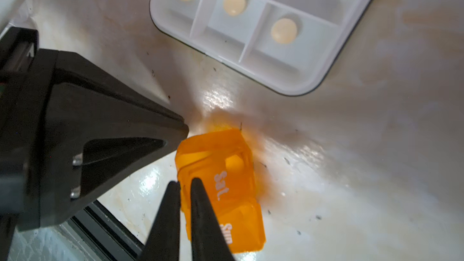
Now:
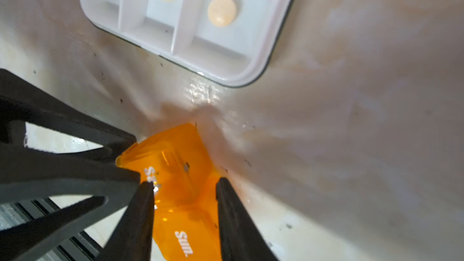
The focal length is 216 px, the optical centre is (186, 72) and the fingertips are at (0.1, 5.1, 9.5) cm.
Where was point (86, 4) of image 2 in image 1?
[155, 9]
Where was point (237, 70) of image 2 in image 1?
[292, 81]
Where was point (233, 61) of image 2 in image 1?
[289, 74]
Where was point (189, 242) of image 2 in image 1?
[231, 233]
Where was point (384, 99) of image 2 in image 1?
[416, 117]
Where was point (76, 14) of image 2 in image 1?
[133, 16]
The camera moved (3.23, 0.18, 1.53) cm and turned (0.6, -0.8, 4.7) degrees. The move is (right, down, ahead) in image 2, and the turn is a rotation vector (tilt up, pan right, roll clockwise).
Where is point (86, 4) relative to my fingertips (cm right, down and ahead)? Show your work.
Same point in image 1: (155, 9)
Lens distortion: small
With the camera's turn undone = (155, 9) rotated by (-0.6, 0.8, -4.7) degrees = (153, 14)
Shift in x = 153 - 86 = 67 px
Pixels from centre = 153 - 186 = -33 px
Depth = (focal length * move right - pixels from centre * move ahead) / shift = (216 * 3.23 - (-33) * 1.53) / 67 = (697.68 - (-50.49)) / 67 = 748.17 / 67 = 11.2 cm
Right of the camera ≈ -5.2 cm
Down from the camera ≈ -3.3 cm
Offset = (right, down, depth) - fingertips = (-5.2, -3.3, 11.2) - (0.1, 5.1, 9.5) = (-5.3, -8.4, 1.7) cm
Would the fingertips close on that exact spot? no
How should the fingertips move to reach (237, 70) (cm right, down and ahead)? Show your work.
Same point in image 1: (292, 81)
Lens distortion: small
With the camera's turn undone = (292, 81) rotated by (-0.6, 0.8, -4.7) degrees = (296, 74)
Shift in x = 296 - 237 = 59 px
Pixels from centre = 296 - 186 = 110 px
Depth = (focal length * move right - pixels from centre * move ahead) / shift = (216 * 3.23 - 110 * 1.53) / 59 = (697.68 - 168.3) / 59 = 529.38 / 59 = 9.0 cm
Right of the camera = (x - centre x) * depth / focal length = (237 - 186) * 9.0 / 216 = 2.1 cm
Down from the camera = (y - centre y) * depth / focal length = (70 - 72) * 9.0 / 216 = -0.1 cm
Offset = (right, down, depth) - fingertips = (2.1, -0.1, 9.0) - (0.1, 5.1, 9.5) = (2.0, -5.2, -0.5) cm
Would the fingertips close on that exact spot? no
